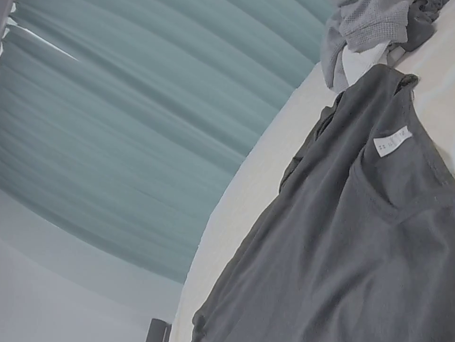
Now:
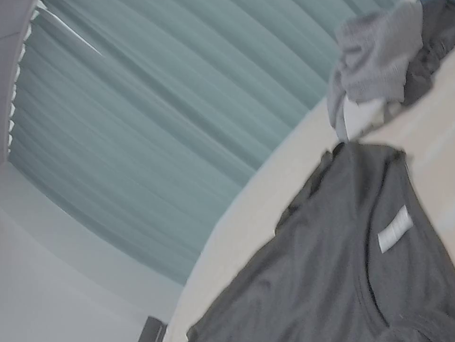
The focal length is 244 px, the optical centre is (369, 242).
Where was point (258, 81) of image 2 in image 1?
[243, 67]
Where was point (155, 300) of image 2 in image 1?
[158, 302]
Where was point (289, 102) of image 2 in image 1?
[278, 86]
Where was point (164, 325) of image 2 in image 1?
[169, 325]
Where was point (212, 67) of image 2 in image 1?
[195, 57]
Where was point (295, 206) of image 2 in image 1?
[300, 156]
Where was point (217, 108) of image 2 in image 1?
[203, 98]
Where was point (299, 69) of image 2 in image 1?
[284, 51]
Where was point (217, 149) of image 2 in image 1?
[207, 140]
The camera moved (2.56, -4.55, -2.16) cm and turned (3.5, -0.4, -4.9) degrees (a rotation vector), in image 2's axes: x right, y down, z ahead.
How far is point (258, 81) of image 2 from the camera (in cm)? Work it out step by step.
In image 1: (243, 67)
Lens distortion: too large to triangulate
Depth ≈ 122.1 cm
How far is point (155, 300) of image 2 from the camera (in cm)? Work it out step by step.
In image 1: (158, 302)
Lens distortion: too large to triangulate
Depth ≈ 189.2 cm
